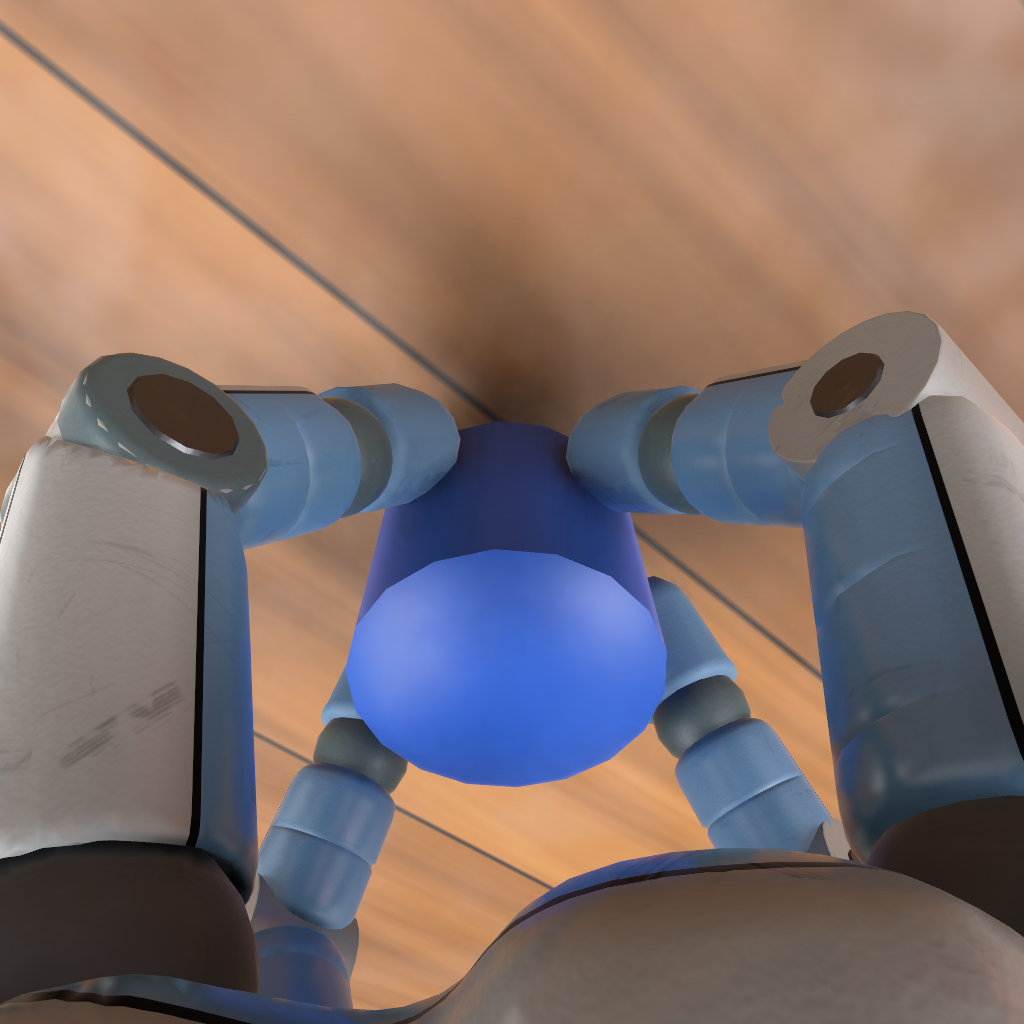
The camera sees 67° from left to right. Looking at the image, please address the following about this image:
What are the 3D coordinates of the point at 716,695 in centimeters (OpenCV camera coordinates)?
(3.9, 3.5, 14.6)

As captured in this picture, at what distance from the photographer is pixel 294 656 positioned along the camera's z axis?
20.6 centimetres

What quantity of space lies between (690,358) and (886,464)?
0.316ft

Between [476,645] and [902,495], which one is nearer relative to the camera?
[902,495]

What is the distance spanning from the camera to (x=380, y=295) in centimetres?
15.6

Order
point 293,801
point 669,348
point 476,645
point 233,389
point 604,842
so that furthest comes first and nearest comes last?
1. point 604,842
2. point 669,348
3. point 293,801
4. point 476,645
5. point 233,389

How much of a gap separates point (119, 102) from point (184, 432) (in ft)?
0.302

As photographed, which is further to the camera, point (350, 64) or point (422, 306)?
point (422, 306)

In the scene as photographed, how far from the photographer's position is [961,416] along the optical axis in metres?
0.072

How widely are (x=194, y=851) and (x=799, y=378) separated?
0.079 m

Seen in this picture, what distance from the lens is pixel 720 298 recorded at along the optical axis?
157 millimetres

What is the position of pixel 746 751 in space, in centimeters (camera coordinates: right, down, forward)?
(4.2, 4.3, 13.8)

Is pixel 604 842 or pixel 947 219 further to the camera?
pixel 604 842

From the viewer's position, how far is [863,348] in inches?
3.38

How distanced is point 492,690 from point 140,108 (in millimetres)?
120

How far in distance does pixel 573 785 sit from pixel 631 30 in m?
0.196

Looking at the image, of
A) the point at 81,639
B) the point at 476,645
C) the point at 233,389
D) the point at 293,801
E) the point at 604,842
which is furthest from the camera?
the point at 604,842

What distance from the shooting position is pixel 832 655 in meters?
0.066

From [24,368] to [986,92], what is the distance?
0.641ft

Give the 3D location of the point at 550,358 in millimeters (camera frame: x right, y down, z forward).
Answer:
(8, -33, 163)

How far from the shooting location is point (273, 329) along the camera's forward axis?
159mm

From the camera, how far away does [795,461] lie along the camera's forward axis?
0.275 feet

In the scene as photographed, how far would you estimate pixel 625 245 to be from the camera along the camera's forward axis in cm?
15.1
